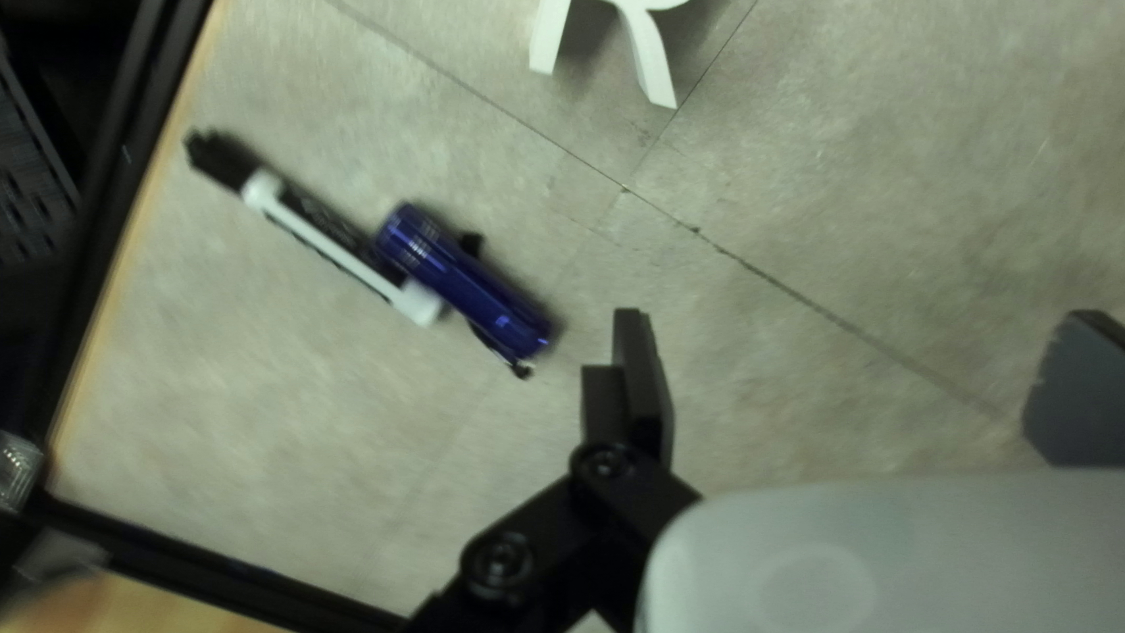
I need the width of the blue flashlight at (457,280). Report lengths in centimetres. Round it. My estimate is 2 centimetres.
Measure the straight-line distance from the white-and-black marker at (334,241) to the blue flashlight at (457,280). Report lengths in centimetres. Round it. About 5 centimetres apart.
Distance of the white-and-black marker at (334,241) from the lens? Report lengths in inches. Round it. 12 inches, roughly.
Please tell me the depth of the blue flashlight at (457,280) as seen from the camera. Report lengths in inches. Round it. Depth: 12 inches.
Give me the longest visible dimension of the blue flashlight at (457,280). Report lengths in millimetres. It comes to about 88 millimetres.
